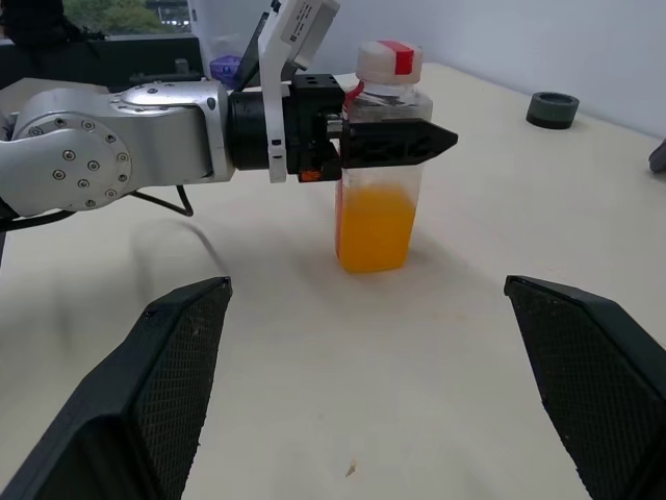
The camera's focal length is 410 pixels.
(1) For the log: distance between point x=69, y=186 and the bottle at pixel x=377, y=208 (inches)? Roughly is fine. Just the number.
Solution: 8
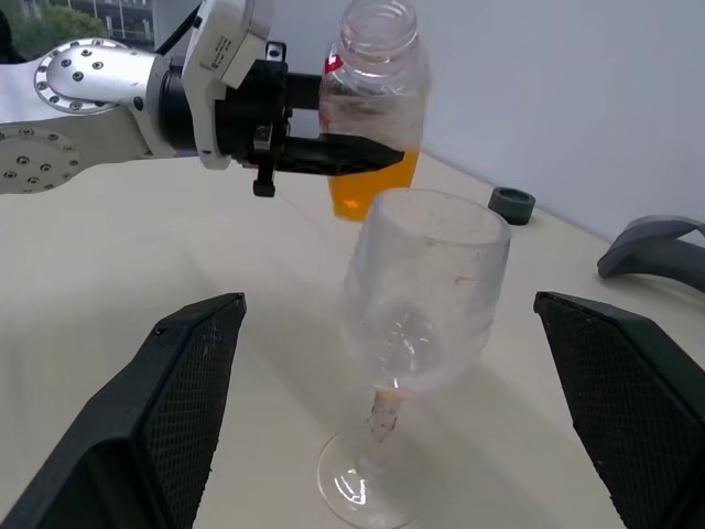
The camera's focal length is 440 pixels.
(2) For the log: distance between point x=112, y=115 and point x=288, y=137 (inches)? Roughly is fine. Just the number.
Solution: 4
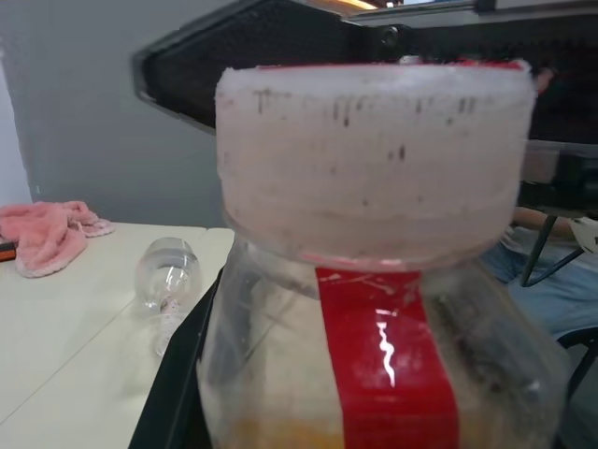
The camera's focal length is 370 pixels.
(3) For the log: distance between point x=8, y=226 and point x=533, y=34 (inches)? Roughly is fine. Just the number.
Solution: 32
